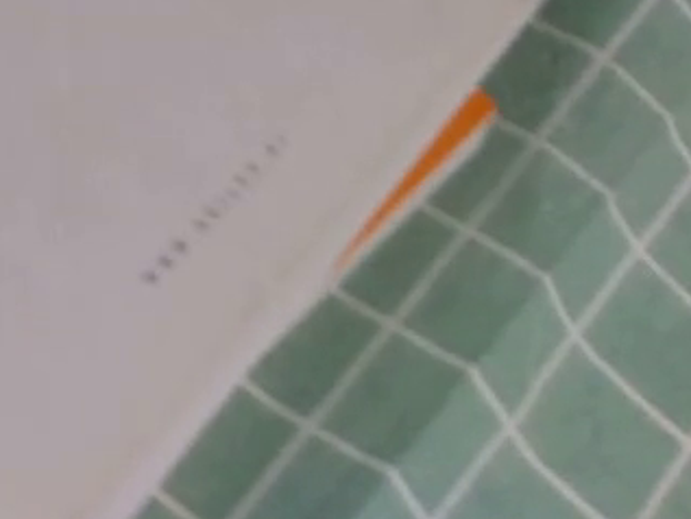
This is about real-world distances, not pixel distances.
how far apart the spot at pixel [160, 288] and the spot at pixel [219, 31]
Tell me briefly.

Just about 6.7 cm.

Pick the nearer of the spot at pixel [160, 288] and the spot at pixel [227, 408]. Tell me briefly.

That would be the spot at pixel [160, 288].

Depth comparison between the spot at pixel [615, 326] and the spot at pixel [105, 59]: which is farther? Tell me briefly.

The spot at pixel [615, 326] is the more distant one.

